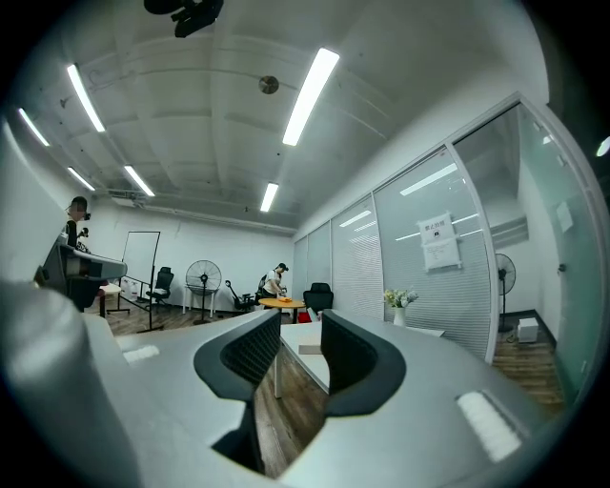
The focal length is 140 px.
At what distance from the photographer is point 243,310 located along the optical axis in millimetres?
3657

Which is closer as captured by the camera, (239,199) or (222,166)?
(222,166)

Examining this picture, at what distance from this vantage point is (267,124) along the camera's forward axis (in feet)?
6.897

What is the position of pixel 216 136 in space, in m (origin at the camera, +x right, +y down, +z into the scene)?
(-1.682, -1.997, 2.197)

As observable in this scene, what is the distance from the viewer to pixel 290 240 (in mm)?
4762

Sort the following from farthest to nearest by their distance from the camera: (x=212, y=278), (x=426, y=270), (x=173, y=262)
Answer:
(x=173, y=262) → (x=212, y=278) → (x=426, y=270)

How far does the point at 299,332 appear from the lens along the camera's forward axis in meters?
1.028

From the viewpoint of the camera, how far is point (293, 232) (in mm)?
4523

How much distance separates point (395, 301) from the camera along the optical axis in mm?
809

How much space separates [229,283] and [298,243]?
221.8 cm

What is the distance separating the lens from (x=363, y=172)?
2.008 metres

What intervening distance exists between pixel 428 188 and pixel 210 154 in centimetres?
389.9

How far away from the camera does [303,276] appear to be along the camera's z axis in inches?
141.28

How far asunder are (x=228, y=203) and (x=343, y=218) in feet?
9.743

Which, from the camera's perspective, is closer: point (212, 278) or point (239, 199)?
point (212, 278)

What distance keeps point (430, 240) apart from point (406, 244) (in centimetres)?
25.8

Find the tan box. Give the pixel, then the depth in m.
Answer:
(312,348), 0.676 m

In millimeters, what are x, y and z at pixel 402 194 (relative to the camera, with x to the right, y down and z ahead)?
(1102, -498, 1384)
